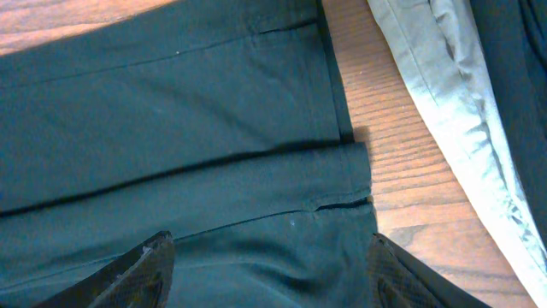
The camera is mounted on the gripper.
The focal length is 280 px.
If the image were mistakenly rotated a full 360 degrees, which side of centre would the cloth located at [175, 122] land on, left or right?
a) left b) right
a
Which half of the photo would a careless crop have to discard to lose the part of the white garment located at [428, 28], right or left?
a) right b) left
a
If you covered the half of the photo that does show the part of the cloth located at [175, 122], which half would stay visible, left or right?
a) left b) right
b
